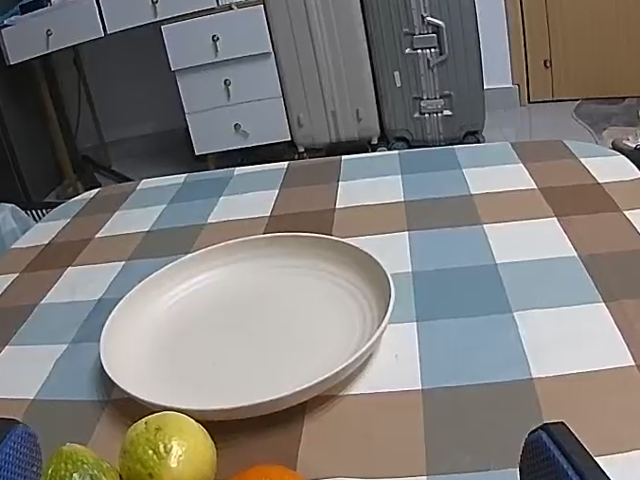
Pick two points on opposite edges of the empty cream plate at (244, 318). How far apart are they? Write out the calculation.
Actual span ≈ 20.5 cm
Opposite edges: (99, 359), (393, 295)
Apparent span = √((393 - 99)² + (359 - 295)²) = 301 px
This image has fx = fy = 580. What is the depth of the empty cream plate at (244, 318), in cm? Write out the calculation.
Depth = focal length · actual span / apparent span = 580 · 20.5 / 301 = 39.5 cm
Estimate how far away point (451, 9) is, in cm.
175.0
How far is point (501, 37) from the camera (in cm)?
236.5
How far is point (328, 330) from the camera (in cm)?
39.3
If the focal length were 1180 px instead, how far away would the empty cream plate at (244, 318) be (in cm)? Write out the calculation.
Depth = focal length · actual span / apparent span = 1180 · 20.5 / 301 = 80.4 cm
